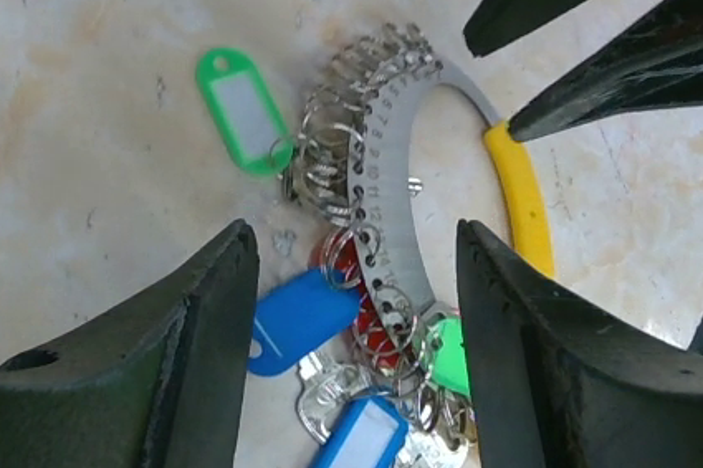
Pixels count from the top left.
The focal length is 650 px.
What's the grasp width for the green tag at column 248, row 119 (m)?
0.022 metres
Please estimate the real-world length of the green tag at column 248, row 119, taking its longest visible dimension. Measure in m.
0.048 metres
